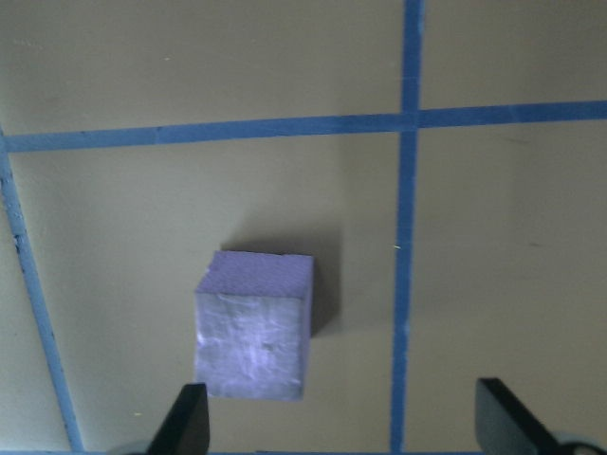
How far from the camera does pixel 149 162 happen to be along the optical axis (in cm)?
25.7

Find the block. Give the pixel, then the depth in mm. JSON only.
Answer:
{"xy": [254, 327], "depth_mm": 224}

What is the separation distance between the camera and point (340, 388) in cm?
30.2

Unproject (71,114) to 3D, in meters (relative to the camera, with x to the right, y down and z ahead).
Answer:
(-0.135, -0.064, 0.250)

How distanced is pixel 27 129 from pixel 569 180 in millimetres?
312

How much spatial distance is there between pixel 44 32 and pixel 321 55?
0.151m

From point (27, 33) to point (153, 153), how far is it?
0.090m

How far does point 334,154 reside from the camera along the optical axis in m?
0.249

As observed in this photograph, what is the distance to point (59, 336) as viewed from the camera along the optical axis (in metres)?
0.301

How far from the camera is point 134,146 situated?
0.254 meters

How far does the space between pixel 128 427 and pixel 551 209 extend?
0.324 meters

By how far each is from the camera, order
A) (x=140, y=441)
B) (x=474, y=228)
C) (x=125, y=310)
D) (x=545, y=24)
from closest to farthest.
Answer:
(x=545, y=24)
(x=474, y=228)
(x=125, y=310)
(x=140, y=441)

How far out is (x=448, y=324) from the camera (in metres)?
0.281

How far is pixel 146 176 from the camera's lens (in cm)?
26.0

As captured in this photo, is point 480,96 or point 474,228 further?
point 474,228

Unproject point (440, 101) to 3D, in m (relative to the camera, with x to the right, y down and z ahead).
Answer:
(0.072, -0.067, 0.236)

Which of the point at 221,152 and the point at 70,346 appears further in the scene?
the point at 70,346

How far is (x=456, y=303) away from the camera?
27.5cm
